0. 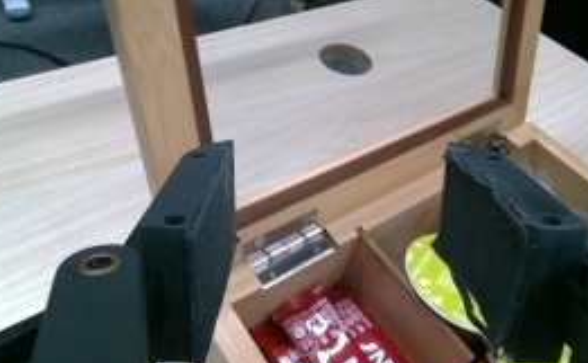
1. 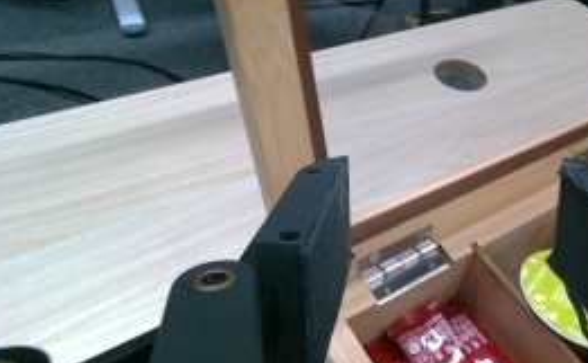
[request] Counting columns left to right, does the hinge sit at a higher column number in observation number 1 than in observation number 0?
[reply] Yes.
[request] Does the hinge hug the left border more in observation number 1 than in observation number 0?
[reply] No.
